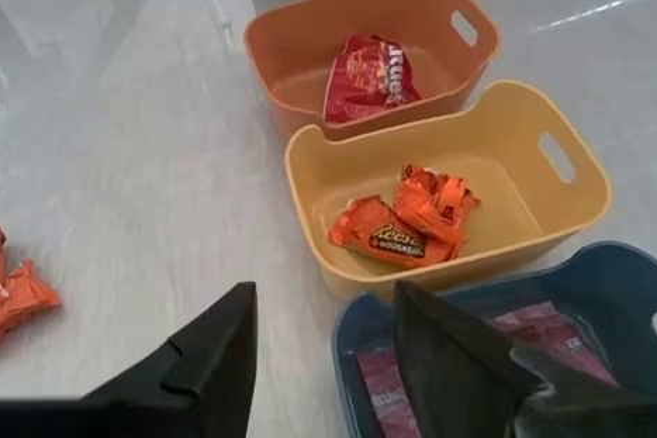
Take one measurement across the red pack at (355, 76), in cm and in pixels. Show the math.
True size ≈ 5.8 cm
Opposite edges: (328, 86), (407, 60)
Size in pixels = √((407 − 328)² + (86 − 60)²) = 83 px
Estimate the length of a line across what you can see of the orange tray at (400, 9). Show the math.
True size ≈ 16.3 cm
Opposite edges: (262, 83), (493, 27)
Size in pixels = √((493 − 262)² + (83 − 27)²) = 238 px
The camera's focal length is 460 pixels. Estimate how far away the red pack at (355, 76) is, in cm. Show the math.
Depth = focal length × true size / size in pixels = 460 × 5.8 / 83 = 32.1 cm
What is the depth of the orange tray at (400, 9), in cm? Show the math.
Depth = focal length × true size / size in pixels = 460 × 16.3 / 238 = 31.5 cm
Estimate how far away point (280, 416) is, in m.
0.240
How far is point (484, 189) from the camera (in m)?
0.294
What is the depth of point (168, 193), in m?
0.320
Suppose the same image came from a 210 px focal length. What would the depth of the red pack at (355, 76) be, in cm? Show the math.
Depth = focal length × true size / size in pixels = 210 × 5.8 / 83 = 14.7 cm
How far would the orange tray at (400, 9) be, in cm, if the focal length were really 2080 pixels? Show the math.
Depth = focal length × true size / size in pixels = 2080 × 16.3 / 238 = 142.5 cm
